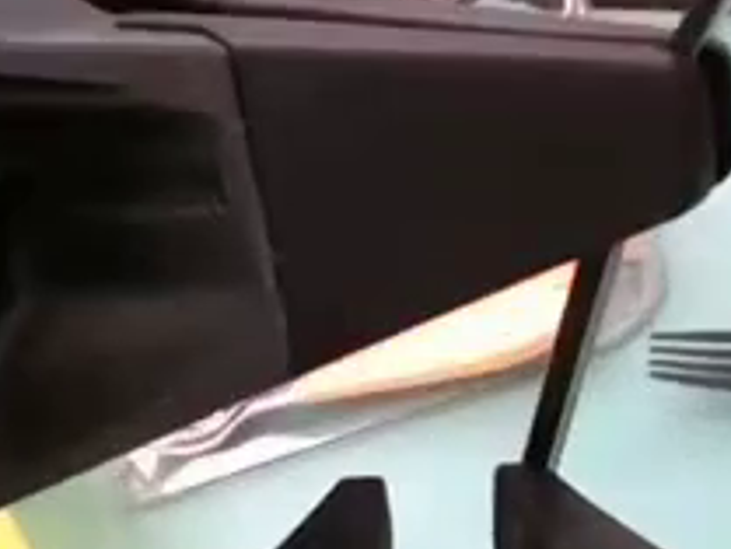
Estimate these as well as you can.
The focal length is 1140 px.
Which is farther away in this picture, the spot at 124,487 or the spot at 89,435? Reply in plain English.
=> The spot at 124,487 is the farther one.
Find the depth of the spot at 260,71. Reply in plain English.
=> Looks like 89mm.
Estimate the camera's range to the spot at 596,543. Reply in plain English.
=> I'd say 87mm.
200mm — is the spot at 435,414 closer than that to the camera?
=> no
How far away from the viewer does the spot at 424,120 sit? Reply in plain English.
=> About 87mm.
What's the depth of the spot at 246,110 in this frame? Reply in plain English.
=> The spot at 246,110 sits about 91mm away.
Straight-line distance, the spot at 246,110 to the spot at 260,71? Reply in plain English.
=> Close to 3mm.
